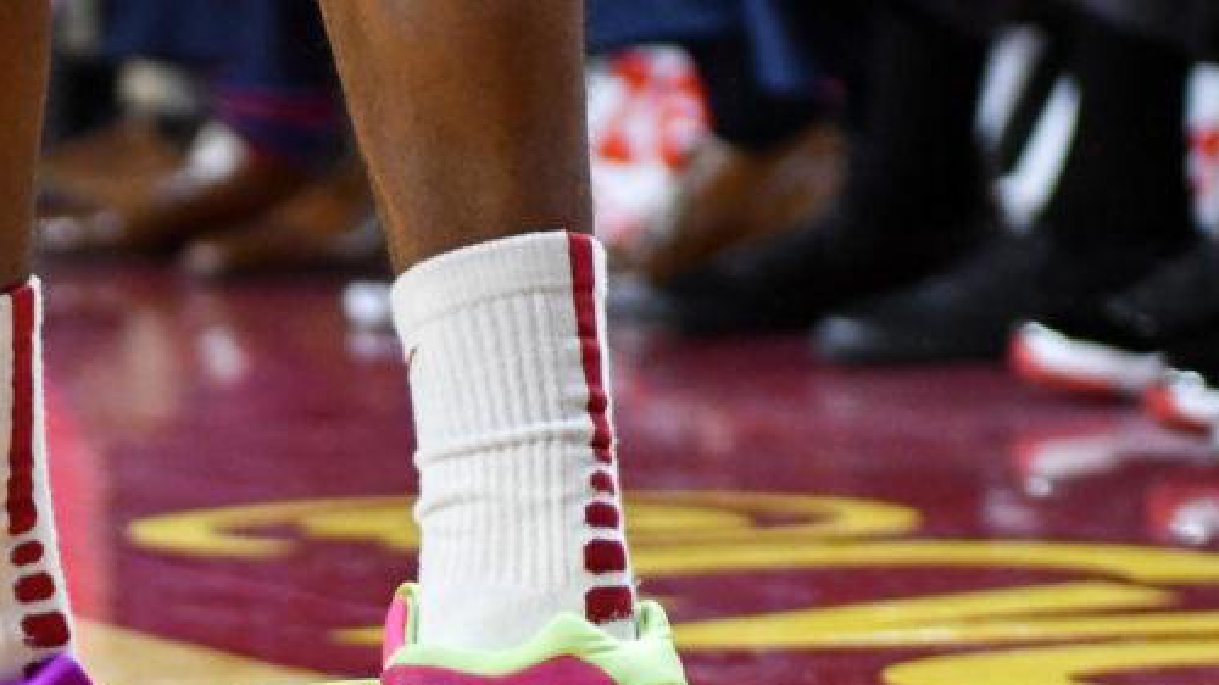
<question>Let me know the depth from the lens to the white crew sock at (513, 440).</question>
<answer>2.29 m</answer>
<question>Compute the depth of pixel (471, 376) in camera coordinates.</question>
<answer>2.29 m</answer>
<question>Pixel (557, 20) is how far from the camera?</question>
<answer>2.25 m</answer>
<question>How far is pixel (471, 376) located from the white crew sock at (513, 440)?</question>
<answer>0.03 m</answer>
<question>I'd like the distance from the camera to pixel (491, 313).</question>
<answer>2.27 m</answer>
